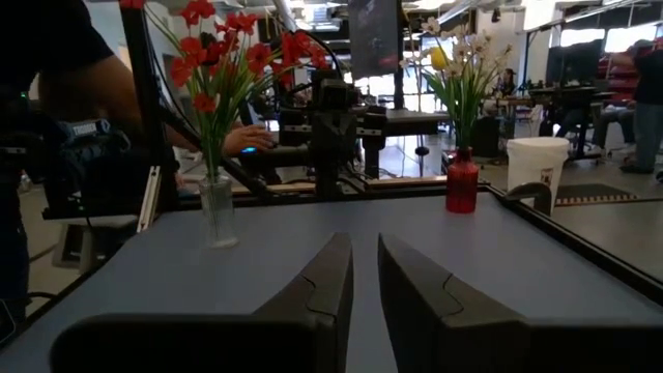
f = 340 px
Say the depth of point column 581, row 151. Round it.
412 centimeters.
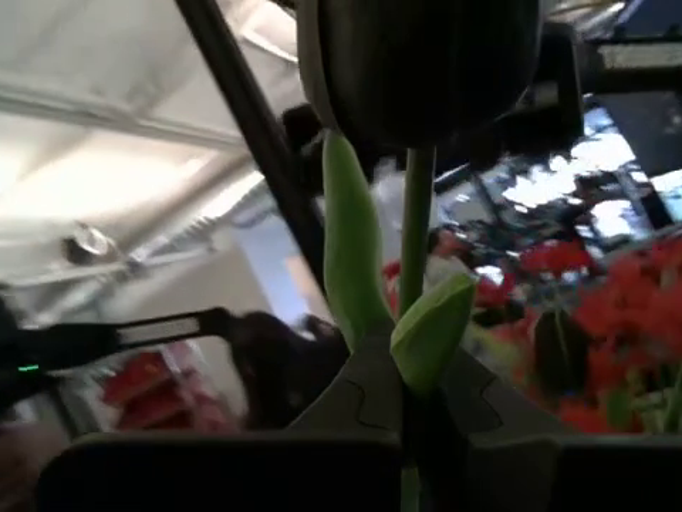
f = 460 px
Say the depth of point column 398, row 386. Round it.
7 centimeters.
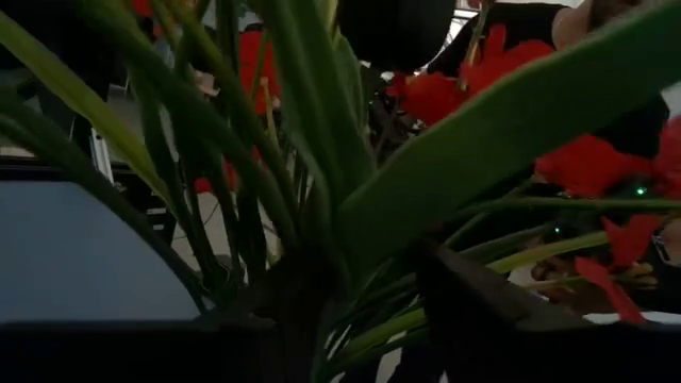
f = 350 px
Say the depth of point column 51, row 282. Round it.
38 centimeters.
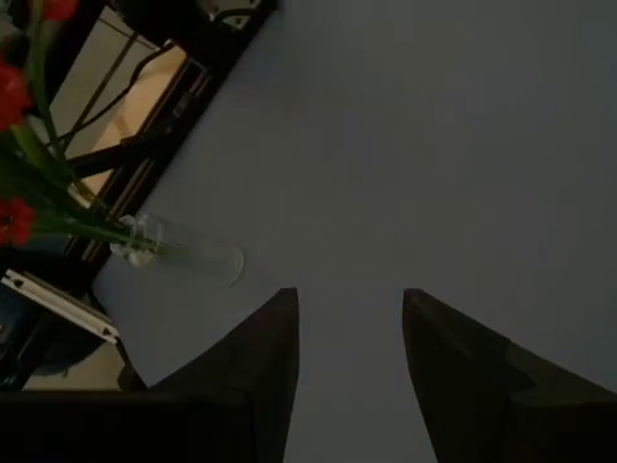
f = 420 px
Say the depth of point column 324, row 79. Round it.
46 centimeters.
